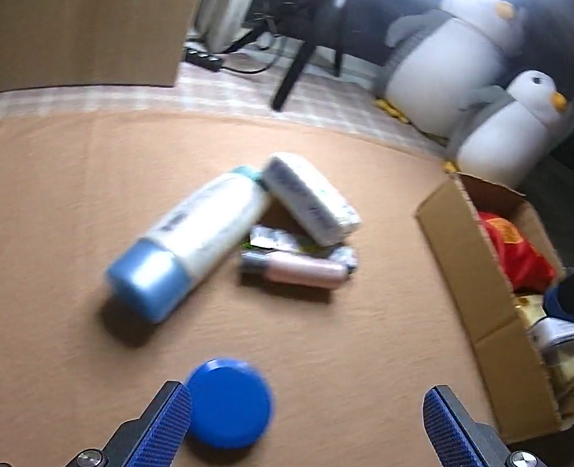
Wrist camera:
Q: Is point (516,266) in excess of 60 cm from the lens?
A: no
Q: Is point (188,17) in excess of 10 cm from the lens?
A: yes
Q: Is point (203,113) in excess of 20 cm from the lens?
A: yes
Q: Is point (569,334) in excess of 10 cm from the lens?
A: yes
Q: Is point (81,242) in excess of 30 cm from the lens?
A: no
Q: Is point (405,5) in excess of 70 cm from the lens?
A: no
